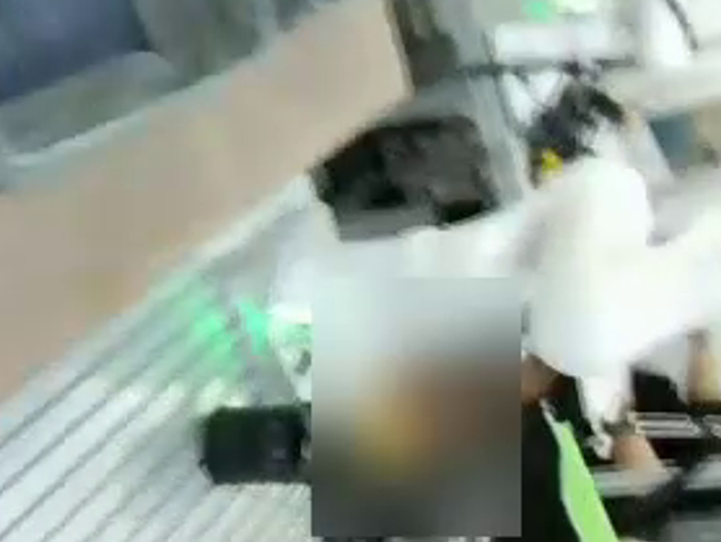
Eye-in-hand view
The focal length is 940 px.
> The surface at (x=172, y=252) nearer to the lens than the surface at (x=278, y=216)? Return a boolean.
true
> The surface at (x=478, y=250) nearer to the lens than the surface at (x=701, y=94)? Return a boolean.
true
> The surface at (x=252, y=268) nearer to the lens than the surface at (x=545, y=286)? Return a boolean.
false
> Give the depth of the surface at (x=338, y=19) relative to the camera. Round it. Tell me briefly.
Looks like 95 cm.
